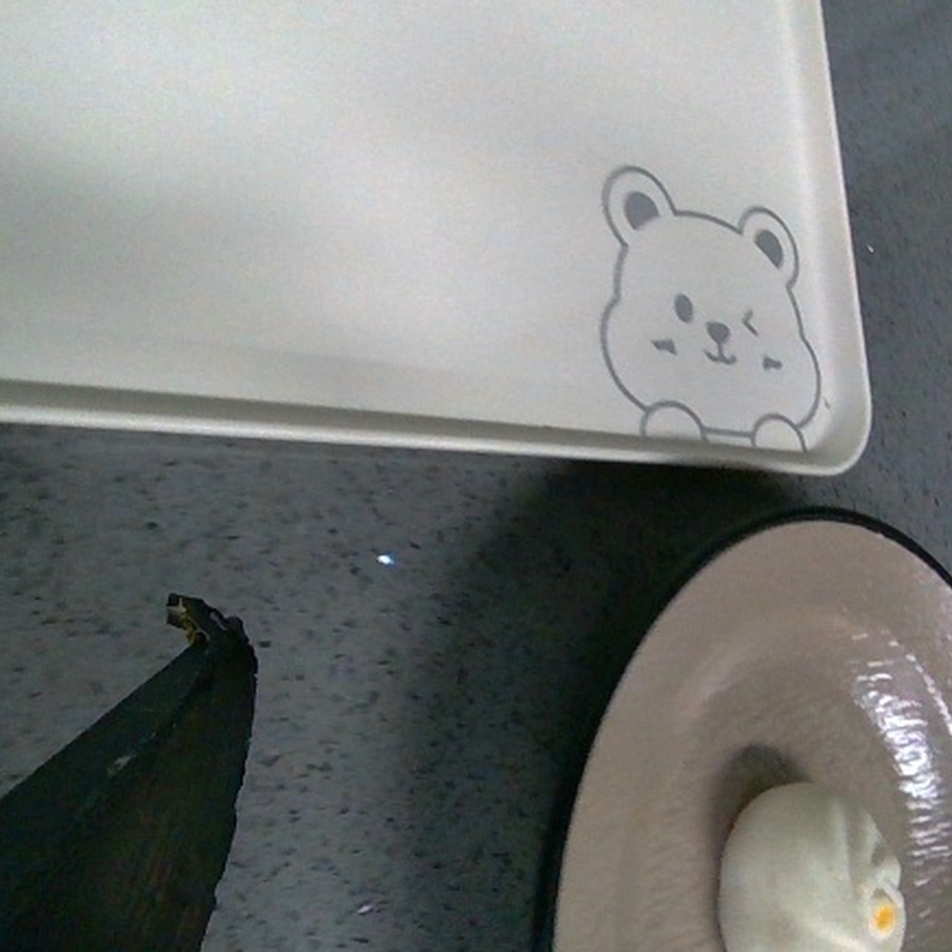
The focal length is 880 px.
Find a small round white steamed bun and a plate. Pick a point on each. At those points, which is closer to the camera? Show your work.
Small round white steamed bun: pixel (810, 872), depth ≈ 22.6 cm
Plate: pixel (815, 655), depth ≈ 27.4 cm
Depths: 22.6 < 27.4
Closer to the camera: small round white steamed bun
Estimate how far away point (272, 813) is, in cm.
19.3
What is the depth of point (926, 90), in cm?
44.2
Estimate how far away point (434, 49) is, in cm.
26.4
